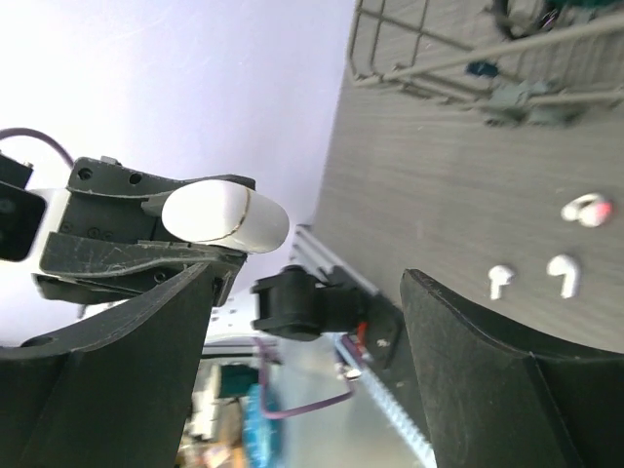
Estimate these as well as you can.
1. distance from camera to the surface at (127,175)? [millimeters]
The camera is 212 mm from the surface at (127,175).
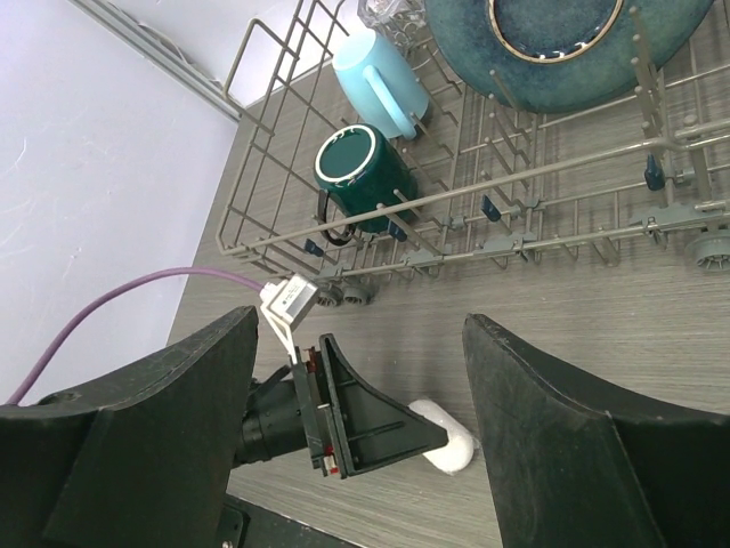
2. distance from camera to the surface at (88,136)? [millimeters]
The camera is 775 mm from the surface at (88,136).
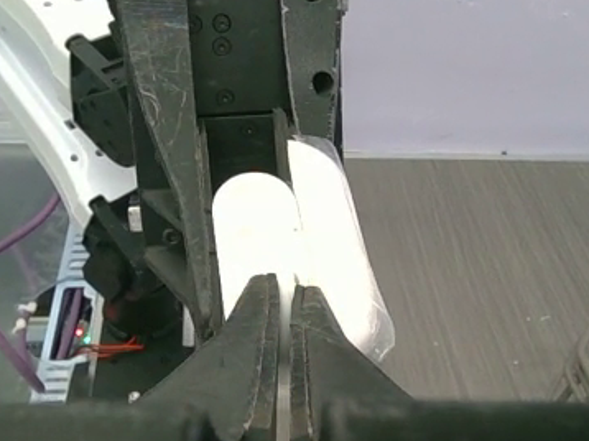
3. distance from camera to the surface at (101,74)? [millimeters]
The camera is 344 mm from the surface at (101,74).
